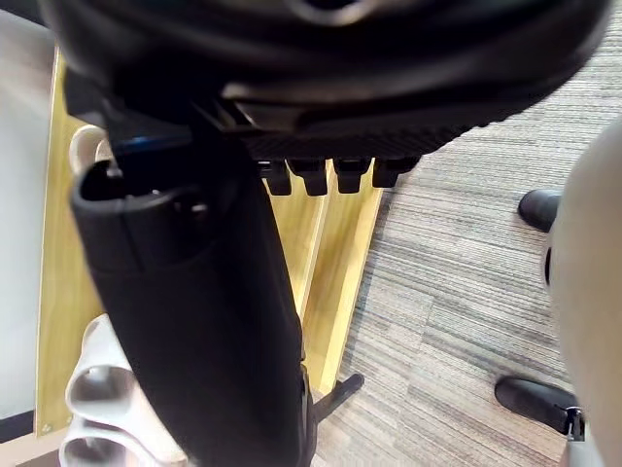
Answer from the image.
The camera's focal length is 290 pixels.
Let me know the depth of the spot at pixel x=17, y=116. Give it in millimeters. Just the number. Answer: 304
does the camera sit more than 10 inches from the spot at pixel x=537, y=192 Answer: yep
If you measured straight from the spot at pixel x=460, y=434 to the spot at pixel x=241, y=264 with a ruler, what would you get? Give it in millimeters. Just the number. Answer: 684
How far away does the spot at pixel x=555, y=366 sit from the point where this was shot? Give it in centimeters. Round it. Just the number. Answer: 47
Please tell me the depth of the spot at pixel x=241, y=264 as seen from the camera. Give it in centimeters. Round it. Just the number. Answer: 5
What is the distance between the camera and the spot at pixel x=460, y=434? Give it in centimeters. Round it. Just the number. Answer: 55
